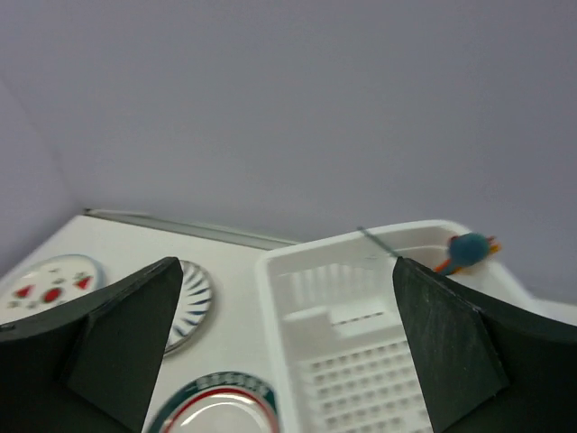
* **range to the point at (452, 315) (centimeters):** 9.4
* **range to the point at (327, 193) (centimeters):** 62.8
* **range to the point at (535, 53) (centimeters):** 39.2
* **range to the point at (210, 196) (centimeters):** 74.3
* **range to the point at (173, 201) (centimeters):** 80.0
